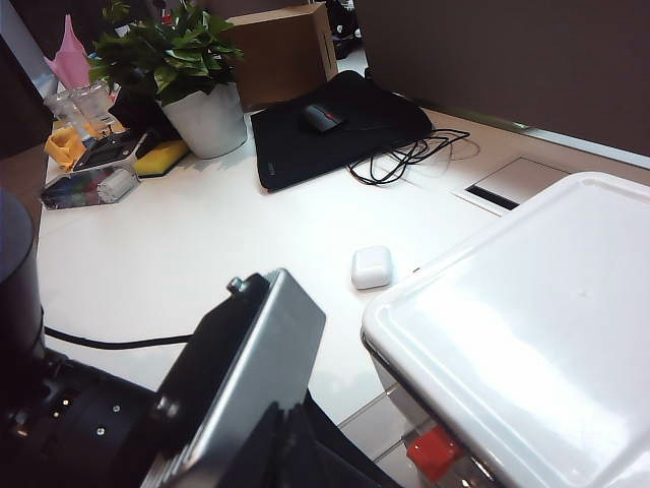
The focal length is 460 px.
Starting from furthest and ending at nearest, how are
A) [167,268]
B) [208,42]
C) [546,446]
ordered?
[208,42] → [167,268] → [546,446]

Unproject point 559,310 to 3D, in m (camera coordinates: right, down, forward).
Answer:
(0.099, 0.030, 0.202)

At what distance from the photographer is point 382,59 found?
0.854m

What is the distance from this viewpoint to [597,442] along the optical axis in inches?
6.08

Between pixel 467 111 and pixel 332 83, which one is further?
pixel 332 83

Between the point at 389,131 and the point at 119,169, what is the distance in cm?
55.9

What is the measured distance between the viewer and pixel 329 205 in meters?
0.658

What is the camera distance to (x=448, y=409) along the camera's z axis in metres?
0.181

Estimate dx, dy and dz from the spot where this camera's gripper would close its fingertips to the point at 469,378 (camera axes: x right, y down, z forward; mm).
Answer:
(65, 18, 92)

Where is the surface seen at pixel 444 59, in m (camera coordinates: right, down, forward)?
(0.171, -0.276, 0.700)

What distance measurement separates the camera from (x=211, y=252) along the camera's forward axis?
2.131ft

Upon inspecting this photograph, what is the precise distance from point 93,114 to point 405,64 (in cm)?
86.8

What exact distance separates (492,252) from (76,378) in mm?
202

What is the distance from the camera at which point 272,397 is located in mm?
121

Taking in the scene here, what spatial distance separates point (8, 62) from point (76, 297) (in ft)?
6.261

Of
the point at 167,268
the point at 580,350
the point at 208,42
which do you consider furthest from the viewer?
the point at 208,42

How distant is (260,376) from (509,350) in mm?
119

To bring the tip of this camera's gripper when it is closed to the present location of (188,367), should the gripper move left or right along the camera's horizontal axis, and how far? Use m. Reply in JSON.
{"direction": "left", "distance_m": 0.032}

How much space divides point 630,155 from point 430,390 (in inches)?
19.83

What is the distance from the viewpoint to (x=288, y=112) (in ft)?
3.115

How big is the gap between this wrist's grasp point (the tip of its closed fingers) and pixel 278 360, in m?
0.032

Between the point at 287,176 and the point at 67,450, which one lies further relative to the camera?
the point at 287,176

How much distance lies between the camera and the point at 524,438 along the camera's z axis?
163mm

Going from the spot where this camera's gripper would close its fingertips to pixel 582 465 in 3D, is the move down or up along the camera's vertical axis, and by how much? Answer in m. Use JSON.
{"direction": "down", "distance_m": 0.035}

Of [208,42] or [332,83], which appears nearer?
[208,42]

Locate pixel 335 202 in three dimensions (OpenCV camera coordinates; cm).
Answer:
(0.7, -5.7, 65.7)

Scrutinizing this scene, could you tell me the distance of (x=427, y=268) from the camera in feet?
0.808
